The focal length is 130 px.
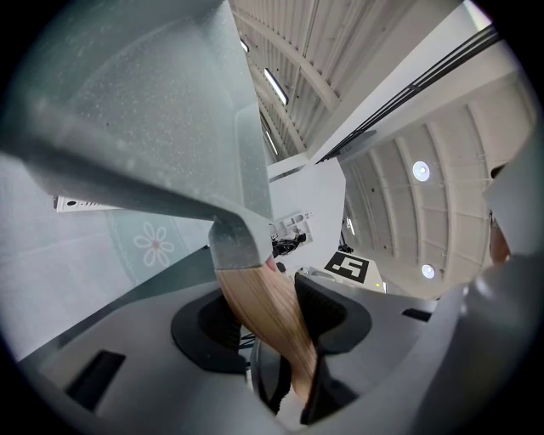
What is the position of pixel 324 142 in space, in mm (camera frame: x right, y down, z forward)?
(878, -1207, 1871)

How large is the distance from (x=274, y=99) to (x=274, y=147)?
2.20 m

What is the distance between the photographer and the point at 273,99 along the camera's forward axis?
3190mm

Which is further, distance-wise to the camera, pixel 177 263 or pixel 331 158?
pixel 331 158

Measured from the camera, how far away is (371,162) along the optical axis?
483.1 cm

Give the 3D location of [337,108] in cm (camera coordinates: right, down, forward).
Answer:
(88.4, -143.9, 131.5)

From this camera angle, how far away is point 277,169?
9.386 ft

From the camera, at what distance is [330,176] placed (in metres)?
3.80

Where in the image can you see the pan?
(154,110)

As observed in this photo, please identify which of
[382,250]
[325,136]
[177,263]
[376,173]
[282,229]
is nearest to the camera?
[177,263]

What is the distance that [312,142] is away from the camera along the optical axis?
277.0cm

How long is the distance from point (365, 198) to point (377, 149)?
2.83 m

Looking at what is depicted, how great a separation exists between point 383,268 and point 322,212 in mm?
6154

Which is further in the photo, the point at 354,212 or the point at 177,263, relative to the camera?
the point at 354,212

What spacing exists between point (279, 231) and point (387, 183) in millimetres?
5269

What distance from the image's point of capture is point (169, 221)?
17.71 inches

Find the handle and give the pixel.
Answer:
[266, 310]

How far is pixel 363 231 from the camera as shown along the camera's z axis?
7362 mm

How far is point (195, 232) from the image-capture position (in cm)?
60.8
